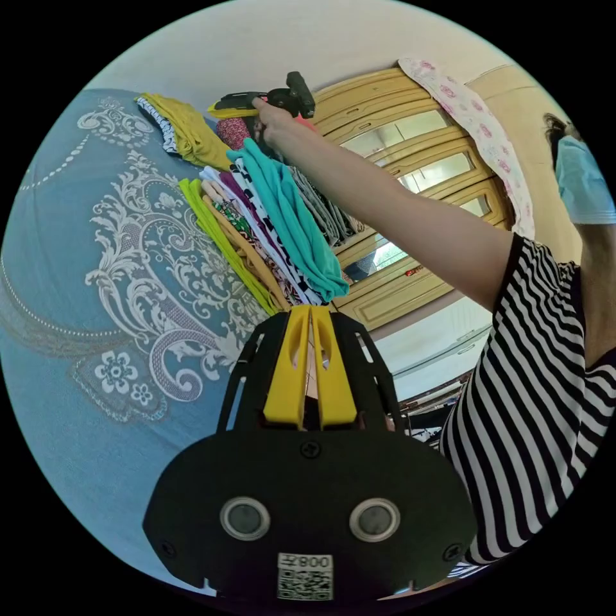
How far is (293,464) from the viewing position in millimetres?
43

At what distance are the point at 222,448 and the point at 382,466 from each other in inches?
2.02

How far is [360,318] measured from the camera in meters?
1.93

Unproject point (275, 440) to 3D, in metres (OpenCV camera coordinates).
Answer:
(-0.012, 0.041, 0.049)

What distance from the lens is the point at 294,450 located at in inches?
1.83

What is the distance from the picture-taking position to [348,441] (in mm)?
49

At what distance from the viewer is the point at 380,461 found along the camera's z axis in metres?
0.04

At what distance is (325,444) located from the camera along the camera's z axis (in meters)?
0.05

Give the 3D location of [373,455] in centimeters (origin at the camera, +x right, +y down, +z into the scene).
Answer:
(1.9, 4.5, 4.4)

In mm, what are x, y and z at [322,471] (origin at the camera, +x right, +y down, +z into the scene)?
(3, 47, 41)

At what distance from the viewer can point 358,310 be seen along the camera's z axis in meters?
1.92

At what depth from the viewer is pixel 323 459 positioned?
0.04 metres

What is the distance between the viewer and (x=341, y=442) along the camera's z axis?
48 millimetres
